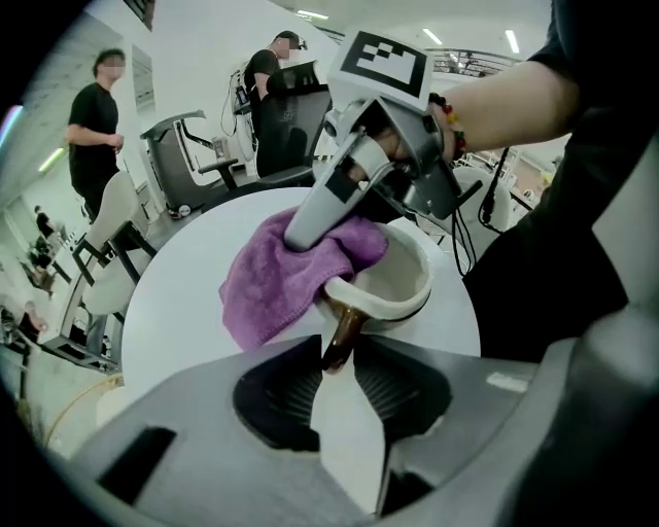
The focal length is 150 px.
Would you say point (193, 212) is behind point (214, 355), depth-wise, from the camera's view?
Answer:
yes
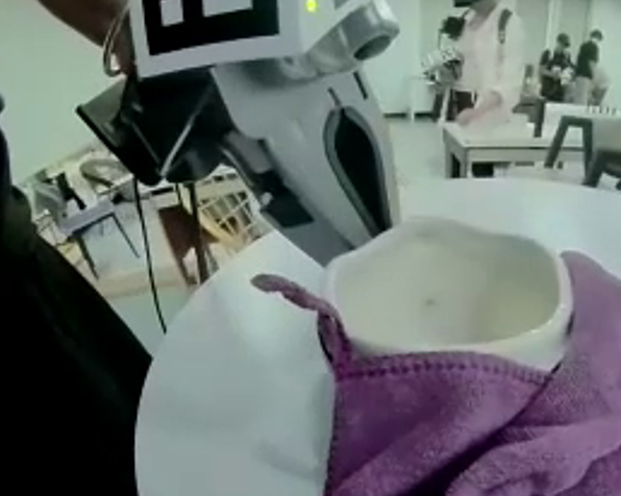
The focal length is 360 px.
Would you say point (614, 251) is behind point (453, 208), depth-wise, from the camera's view?
Answer:
no
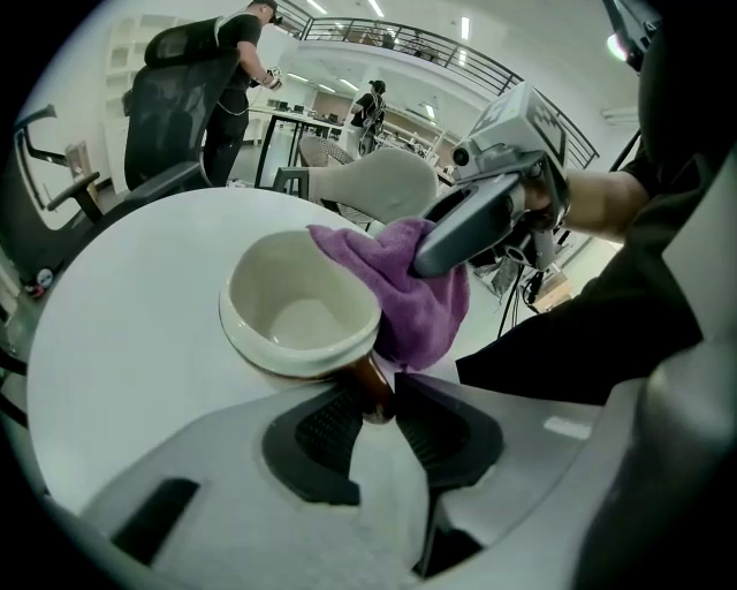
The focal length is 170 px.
Would you say point (518, 169) is behind point (396, 158), depth-wise, from the camera's view?
Answer:
no
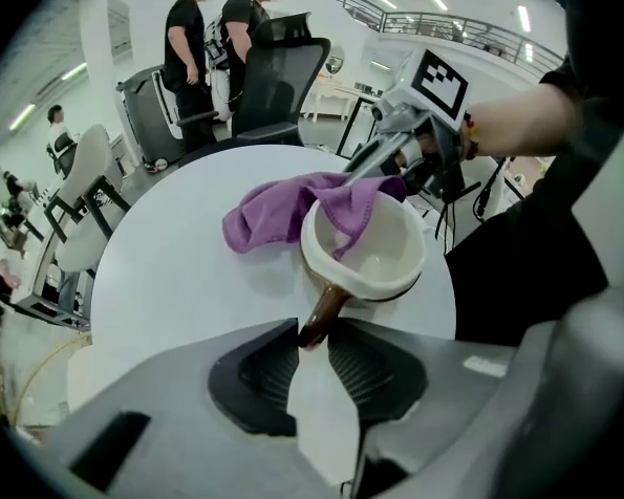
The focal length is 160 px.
Would you say point (405, 326) is behind point (201, 178), depth-wise, from the camera's view?
Answer:
no
